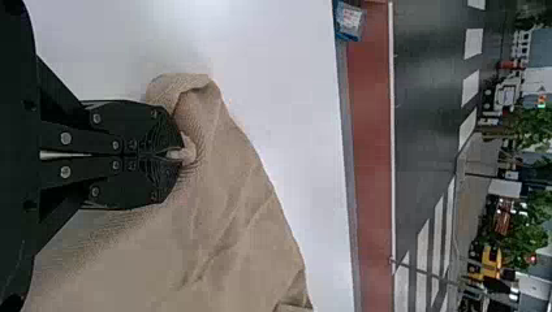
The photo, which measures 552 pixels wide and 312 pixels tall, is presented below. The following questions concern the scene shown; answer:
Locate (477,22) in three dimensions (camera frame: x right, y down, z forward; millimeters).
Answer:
(4267, -2813, 5924)

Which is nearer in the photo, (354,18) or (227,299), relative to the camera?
(227,299)

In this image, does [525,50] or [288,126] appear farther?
[525,50]

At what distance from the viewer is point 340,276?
65.7 cm

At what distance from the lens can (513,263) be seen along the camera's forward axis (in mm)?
8018

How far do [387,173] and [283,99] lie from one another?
2.870 m

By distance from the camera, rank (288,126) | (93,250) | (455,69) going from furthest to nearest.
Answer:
(455,69), (288,126), (93,250)

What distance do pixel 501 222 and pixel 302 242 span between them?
38.301 feet

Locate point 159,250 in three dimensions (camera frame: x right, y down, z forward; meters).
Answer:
(-0.123, 0.101, 0.297)

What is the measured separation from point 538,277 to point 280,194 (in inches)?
579.68

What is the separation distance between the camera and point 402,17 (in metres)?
2.928

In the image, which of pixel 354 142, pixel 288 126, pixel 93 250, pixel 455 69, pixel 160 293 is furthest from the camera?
pixel 455 69

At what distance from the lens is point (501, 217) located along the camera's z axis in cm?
944.8

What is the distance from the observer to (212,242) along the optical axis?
13.81 inches

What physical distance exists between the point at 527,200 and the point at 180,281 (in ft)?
44.980

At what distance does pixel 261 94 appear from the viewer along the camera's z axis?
0.409m

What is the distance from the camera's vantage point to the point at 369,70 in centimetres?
245.7

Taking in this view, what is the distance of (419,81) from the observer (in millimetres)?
3559

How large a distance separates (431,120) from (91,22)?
4.628 metres

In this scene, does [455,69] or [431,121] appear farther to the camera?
[455,69]

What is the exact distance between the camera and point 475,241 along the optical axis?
27.686 ft

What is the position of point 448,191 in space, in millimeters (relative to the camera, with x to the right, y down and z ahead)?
(3399, 729, 5521)

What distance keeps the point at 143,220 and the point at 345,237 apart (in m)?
0.489
